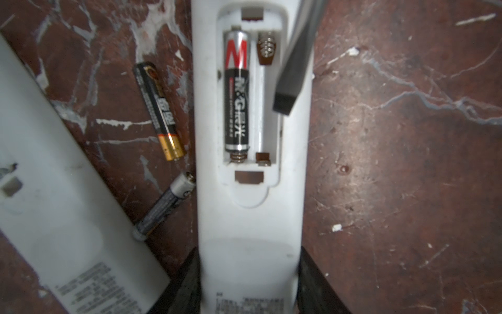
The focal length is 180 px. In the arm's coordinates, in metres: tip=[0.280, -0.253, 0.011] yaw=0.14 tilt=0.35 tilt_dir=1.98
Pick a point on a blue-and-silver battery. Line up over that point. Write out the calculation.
Blue-and-silver battery: pixel (182, 186)
Where the gripper would land: (248, 258)
Offset right in the image ≈ -0.032 m
Offset up in the image ≈ 0.038 m
Image right, in the arm's axes = (cos(yaw), sin(yaw)) = (cos(0.14), sin(0.14)) = (0.990, 0.140)
Image up, in the arm's axes = (-sin(yaw), cos(yaw)) = (-0.140, 0.990)
Move = offset right * image right + offset up * image up = -0.032 * (0.990, 0.140) + 0.038 * (-0.140, 0.990) = (-0.037, 0.033) m
Goal = tip + move = (0.280, -0.253) + (-0.037, 0.033) = (0.243, -0.220) m
Length of the move = sqrt((-0.037)^2 + 0.033^2) = 0.050 m
Lined up already (within 0.02 m)? 0.050 >= 0.02, so no
